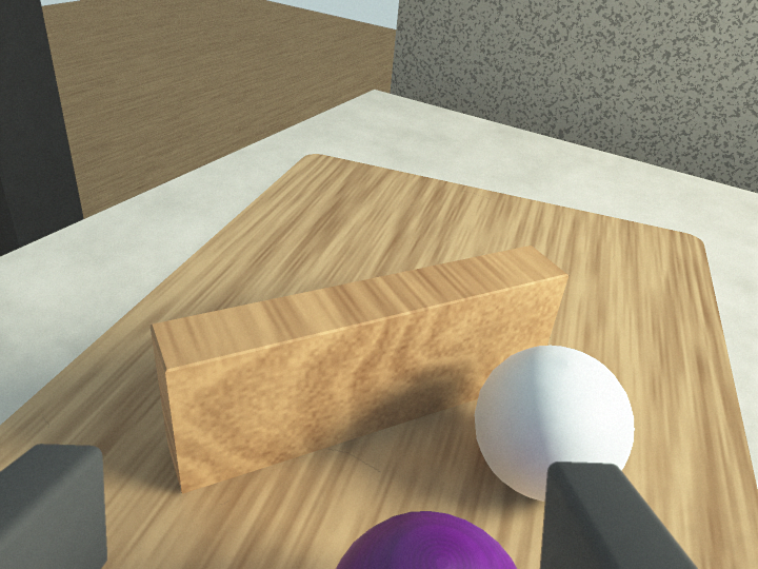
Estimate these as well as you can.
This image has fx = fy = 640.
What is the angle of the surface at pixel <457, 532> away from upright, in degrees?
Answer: 66°
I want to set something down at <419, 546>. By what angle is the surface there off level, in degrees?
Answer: 12°
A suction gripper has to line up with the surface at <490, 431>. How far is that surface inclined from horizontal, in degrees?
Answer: 81°
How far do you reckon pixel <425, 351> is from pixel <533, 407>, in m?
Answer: 0.06 m
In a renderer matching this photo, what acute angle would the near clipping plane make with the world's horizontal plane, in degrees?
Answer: 56°
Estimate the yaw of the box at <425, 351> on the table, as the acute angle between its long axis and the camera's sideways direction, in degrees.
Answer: 27°
